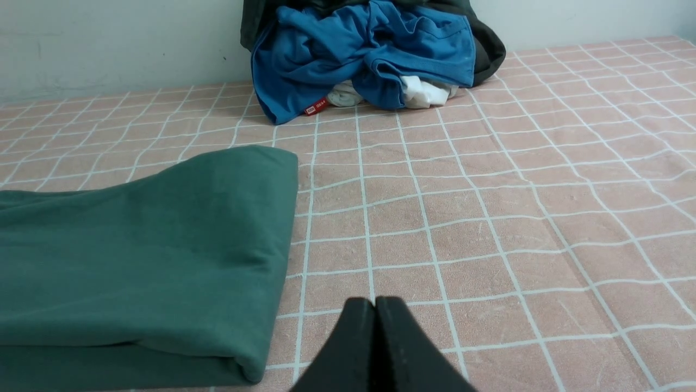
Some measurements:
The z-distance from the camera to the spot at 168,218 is 36 centimeters.
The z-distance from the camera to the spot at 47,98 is 77 centimeters.
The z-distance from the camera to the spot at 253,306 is 29 centimeters.
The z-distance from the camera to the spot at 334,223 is 41 centimeters.
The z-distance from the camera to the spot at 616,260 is 34 centimeters.
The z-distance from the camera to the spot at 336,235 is 40 centimeters.
